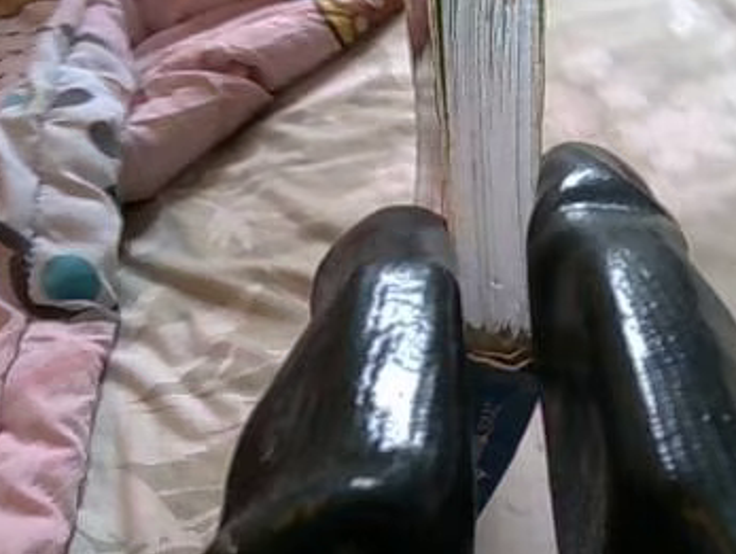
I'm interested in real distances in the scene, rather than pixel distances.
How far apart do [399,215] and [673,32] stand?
42.3 cm

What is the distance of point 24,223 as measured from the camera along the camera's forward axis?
0.449 meters

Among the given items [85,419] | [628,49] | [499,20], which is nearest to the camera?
[499,20]

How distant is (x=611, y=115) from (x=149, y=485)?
0.916 ft

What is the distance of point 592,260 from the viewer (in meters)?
0.070

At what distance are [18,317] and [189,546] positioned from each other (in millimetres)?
168

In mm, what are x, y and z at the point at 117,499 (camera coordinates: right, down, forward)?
(-103, 93, 360)

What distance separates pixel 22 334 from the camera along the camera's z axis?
0.427m

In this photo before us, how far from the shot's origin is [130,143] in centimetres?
49.9

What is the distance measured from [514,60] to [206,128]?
456 mm

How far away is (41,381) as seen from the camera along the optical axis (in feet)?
1.328

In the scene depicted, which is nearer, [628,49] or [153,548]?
[153,548]

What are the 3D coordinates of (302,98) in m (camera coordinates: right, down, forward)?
(-0.040, -0.110, 0.543)

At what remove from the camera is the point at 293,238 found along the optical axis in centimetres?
44.3

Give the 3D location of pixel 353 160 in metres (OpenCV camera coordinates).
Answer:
(-0.008, -0.064, 0.475)

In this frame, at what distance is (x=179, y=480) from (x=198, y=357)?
6.9cm

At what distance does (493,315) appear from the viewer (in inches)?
3.25

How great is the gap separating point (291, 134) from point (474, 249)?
0.446 metres

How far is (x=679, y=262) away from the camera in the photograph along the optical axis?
0.071 metres

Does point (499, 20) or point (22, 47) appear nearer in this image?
point (499, 20)

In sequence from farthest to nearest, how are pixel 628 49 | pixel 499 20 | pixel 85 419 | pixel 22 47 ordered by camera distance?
pixel 22 47, pixel 628 49, pixel 85 419, pixel 499 20

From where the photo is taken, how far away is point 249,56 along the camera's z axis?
0.537m

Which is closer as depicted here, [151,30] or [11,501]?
[11,501]
